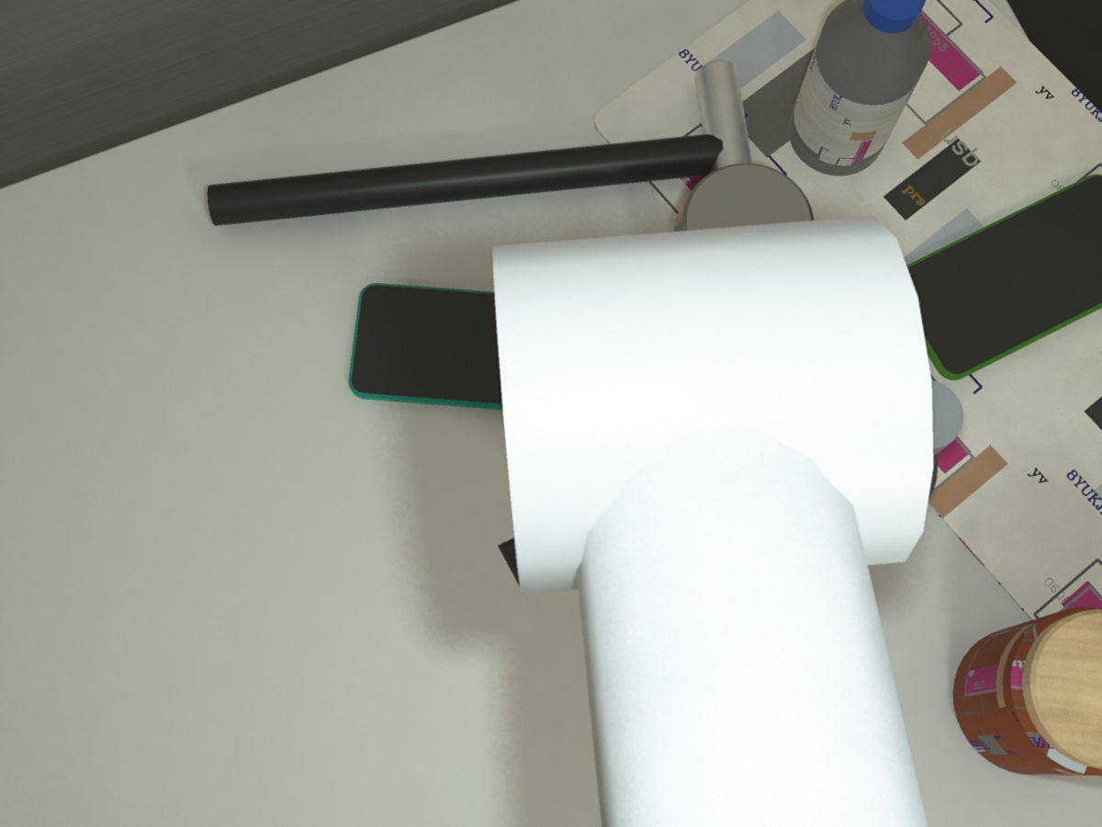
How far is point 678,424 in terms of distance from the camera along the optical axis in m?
0.33

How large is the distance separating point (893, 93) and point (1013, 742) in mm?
349

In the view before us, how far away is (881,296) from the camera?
0.33 m

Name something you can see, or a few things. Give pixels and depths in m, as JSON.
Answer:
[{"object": "bottle", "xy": [859, 83], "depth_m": 0.722}]

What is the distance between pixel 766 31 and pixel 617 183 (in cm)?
14.8

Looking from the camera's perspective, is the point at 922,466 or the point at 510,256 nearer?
the point at 922,466

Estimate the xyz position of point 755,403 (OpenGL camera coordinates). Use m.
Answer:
(0.050, 0.002, -0.325)

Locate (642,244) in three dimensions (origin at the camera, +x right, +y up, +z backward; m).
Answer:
(0.024, 0.045, -0.355)

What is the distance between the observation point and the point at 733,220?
680 mm

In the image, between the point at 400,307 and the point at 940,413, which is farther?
the point at 400,307

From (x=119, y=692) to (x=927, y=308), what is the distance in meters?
0.52

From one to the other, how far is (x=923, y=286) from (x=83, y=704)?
546 mm

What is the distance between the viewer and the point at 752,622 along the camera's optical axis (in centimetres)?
29.8

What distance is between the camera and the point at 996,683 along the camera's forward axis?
66.5 centimetres

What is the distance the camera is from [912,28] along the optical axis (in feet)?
2.31

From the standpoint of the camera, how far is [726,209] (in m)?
0.68

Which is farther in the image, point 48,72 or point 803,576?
point 48,72

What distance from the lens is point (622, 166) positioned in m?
0.80
